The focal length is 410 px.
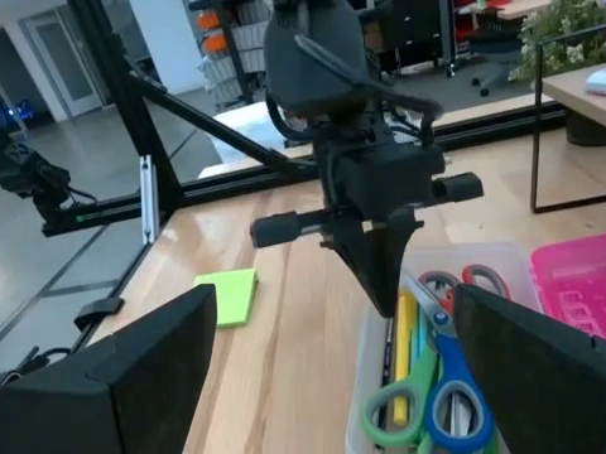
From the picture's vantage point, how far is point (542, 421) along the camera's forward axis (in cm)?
7.4

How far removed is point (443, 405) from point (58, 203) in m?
0.75

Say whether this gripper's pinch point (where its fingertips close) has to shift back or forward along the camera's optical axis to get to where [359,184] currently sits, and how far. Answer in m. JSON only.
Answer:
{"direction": "forward", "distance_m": 0.155}

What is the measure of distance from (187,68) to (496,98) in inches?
129.58

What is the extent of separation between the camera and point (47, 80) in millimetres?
4739

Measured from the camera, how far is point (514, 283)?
34.5cm

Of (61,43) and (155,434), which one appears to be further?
(61,43)

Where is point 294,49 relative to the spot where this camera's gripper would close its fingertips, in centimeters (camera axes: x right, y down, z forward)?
(-1.3, -12.4, 13.3)

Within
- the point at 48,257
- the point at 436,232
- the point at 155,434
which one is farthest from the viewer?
the point at 48,257

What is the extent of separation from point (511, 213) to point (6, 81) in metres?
5.83

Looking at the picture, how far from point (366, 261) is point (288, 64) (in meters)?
0.15

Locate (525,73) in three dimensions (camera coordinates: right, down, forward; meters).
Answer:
(0.295, -0.203, 0.543)

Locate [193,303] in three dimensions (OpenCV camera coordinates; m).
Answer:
(-0.024, 0.017, 0.090)

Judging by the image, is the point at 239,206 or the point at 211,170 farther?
the point at 211,170

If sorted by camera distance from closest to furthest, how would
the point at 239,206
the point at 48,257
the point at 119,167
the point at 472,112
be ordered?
1. the point at 239,206
2. the point at 472,112
3. the point at 48,257
4. the point at 119,167

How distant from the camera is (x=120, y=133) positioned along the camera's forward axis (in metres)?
4.59

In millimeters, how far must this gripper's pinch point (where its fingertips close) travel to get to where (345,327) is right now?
288

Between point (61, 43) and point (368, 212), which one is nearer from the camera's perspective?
point (368, 212)

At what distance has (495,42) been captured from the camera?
2.97 metres

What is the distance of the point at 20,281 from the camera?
256.8 cm

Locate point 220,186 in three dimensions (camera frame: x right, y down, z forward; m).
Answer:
(-0.149, -0.074, 0.729)

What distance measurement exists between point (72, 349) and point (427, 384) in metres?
0.39

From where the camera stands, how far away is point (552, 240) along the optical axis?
1.365 ft

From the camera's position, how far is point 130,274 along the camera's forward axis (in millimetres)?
574

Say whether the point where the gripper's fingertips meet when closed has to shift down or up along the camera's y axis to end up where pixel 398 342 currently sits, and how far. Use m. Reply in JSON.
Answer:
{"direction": "down", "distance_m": 0.077}

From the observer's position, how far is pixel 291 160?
698mm

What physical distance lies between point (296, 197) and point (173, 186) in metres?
0.23
